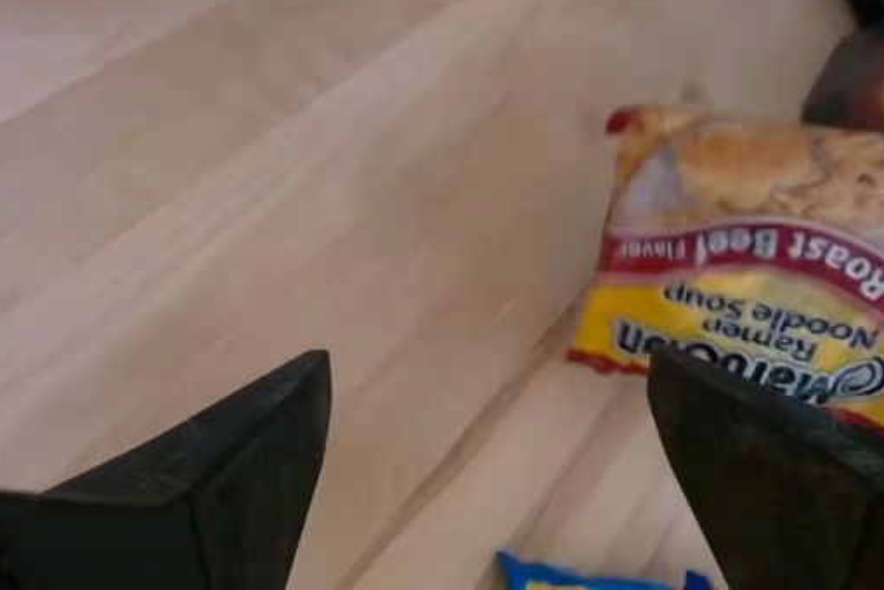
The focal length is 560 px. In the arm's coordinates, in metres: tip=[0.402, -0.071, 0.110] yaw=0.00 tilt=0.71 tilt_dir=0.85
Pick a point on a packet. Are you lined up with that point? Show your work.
Packet: pixel (789, 233)
Where the gripper would land if lowered straight down: (318, 379)
Gap right in the image ≈ 0.127 m
Gap up in the image ≈ 0.048 m
Image right, in the arm's axes = (cos(yaw), sin(yaw)) = (cos(0.00), sin(0.00)) = (1.000, 0.000)
Image up, in the arm's axes = (-sin(yaw), cos(yaw)) = (0.000, 1.000)
Move = gap right × image right + gap up × image up = 0.127 × (1.000, 0.000) + 0.048 × (0.000, 1.000) = (0.127, 0.048) m
Target = tip + move = (0.402, -0.071) + (0.127, 0.048) = (0.529, -0.023) m
Distance to move = √(0.127² + 0.048²) = 0.136 m
Lined up (within 0.02 m)? 0.136 ≥ 0.02, so no
